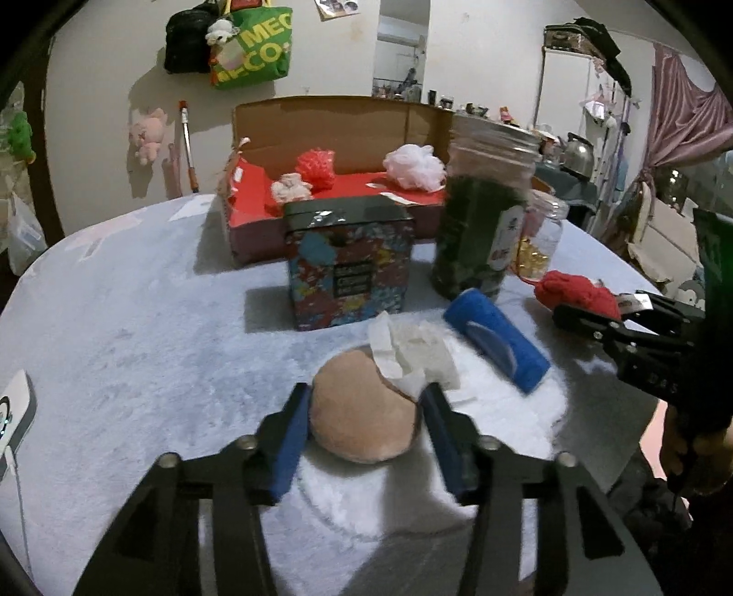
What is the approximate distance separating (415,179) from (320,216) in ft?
0.92

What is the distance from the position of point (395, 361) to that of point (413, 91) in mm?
1614

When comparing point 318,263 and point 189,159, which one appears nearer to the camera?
point 318,263

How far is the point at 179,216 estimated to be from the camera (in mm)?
290

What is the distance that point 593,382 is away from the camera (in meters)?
0.14

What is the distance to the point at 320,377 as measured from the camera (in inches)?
4.64

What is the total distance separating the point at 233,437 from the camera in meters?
0.11

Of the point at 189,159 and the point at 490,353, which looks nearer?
the point at 490,353

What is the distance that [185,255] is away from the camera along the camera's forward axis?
8.56 inches

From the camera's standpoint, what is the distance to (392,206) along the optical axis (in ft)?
0.49

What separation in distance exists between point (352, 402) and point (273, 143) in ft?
1.35

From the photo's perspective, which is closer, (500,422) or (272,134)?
(500,422)

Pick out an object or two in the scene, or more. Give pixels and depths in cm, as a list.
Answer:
- peach ball (363, 415): 10.3 cm

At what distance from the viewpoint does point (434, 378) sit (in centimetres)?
12.5

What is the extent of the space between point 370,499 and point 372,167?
477mm

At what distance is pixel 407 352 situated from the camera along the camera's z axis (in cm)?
12.9

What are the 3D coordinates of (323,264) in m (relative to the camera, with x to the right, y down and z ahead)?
(-0.022, -0.027, 0.140)

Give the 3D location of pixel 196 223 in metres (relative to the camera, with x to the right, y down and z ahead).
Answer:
(-0.199, -0.110, 0.271)
